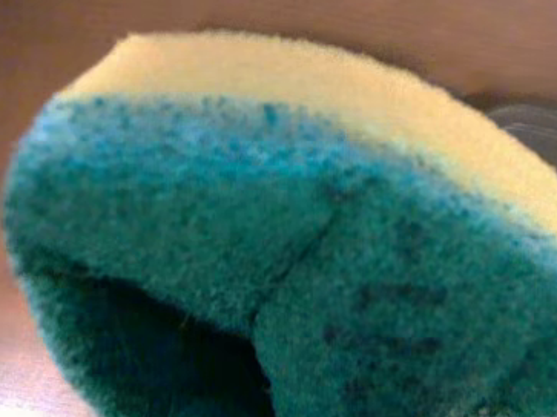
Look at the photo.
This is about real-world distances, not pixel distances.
I want to know how far point (539, 11) is from point (5, 290).
The distance is about 47.7 cm.
Give me the range from the camera to point (511, 51).
38.1 cm, roughly.
need distance point (504, 19) to point (439, 324)
They're about 39.6 cm apart.
Order point (5, 290) and point (439, 324) by distance to the camera: which is closest?
Point (439, 324), I think.
Let me know the depth of point (504, 19).
About 38.3 cm.
Report the depth value at point (140, 20).
The depth is 41.3 cm.
Depth of point (539, 11) from the viewer?
About 38.1 cm from the camera.
